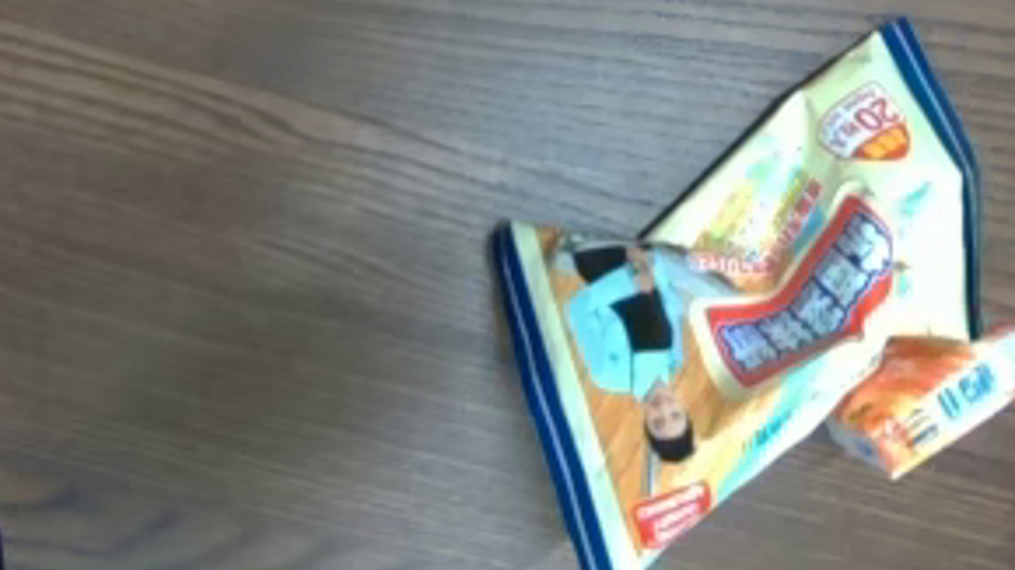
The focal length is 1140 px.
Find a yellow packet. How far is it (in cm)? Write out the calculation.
Position in the image: (705, 330)
Edges: (537, 422), (979, 188)
Size in pixels = √((979 − 537)² + (422 − 188)²) = 500 px
Real size ≈ 19.8 cm
Distance = focal length × real size / size in pixels = 1140 × 19.8 / 500 = 45.1 cm
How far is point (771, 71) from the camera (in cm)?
47.7
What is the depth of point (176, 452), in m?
0.431
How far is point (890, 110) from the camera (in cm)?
45.4
